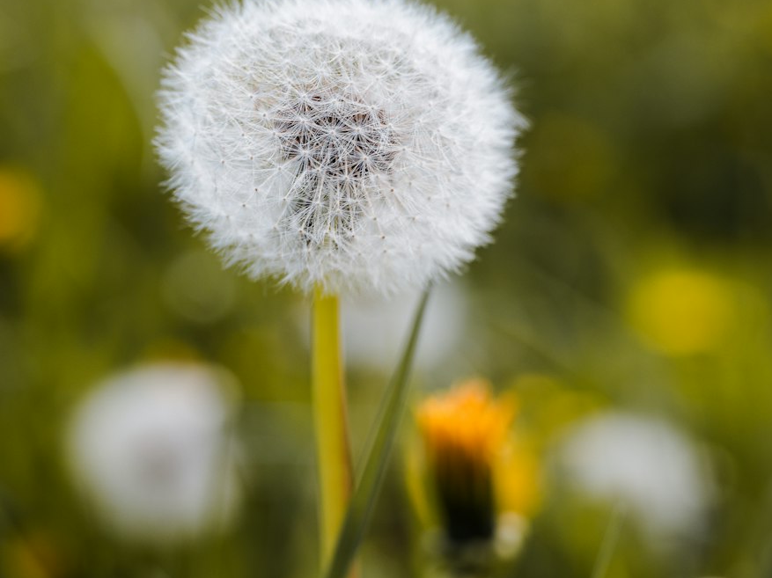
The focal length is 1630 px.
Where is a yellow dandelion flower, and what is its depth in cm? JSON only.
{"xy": [476, 472], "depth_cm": 25.1}
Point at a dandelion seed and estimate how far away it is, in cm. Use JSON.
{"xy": [339, 138], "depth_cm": 18.7}
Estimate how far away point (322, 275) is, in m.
0.180
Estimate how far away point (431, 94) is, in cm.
19.1
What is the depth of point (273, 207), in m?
0.188
